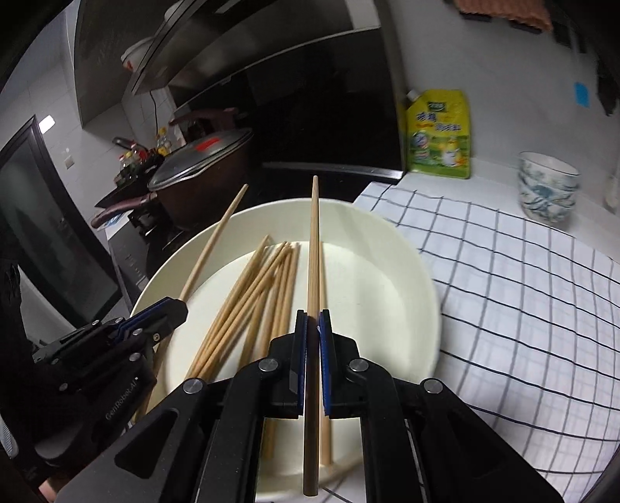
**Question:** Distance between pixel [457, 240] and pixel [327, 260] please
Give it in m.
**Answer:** about 0.174 m

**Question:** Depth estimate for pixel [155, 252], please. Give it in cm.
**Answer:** about 46.4 cm

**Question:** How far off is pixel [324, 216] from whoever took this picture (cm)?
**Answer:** about 26.3 cm

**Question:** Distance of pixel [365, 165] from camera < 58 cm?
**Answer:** yes

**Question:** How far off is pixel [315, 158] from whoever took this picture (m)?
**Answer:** about 0.524 m

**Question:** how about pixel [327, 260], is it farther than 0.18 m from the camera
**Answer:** yes

